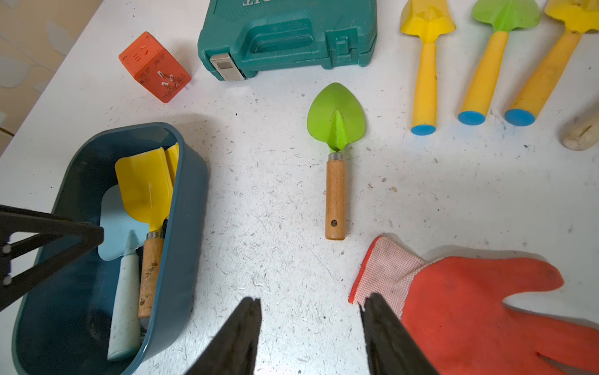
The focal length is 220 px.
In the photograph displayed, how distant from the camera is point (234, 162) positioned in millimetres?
305

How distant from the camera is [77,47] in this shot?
0.480 metres

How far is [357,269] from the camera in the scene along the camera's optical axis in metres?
0.232

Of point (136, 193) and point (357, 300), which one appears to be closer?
point (357, 300)

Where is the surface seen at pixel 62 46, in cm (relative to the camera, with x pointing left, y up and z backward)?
(54.0, 29.8, -52.0)

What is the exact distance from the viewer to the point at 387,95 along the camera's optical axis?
11.03 inches

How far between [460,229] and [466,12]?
0.274 m

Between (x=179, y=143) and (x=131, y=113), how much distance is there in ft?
0.666

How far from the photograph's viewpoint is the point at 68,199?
11.14 inches

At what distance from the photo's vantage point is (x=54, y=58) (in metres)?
0.514

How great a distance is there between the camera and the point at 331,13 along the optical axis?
267 millimetres

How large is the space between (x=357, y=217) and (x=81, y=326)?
0.343 m

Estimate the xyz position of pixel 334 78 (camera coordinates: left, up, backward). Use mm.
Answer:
(-50, 142, -306)

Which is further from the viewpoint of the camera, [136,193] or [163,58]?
[163,58]

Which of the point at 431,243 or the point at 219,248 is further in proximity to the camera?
the point at 219,248

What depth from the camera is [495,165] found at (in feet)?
0.747

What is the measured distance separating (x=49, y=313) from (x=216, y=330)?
0.180 meters

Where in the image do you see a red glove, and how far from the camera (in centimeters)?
[472,315], 18.6 centimeters
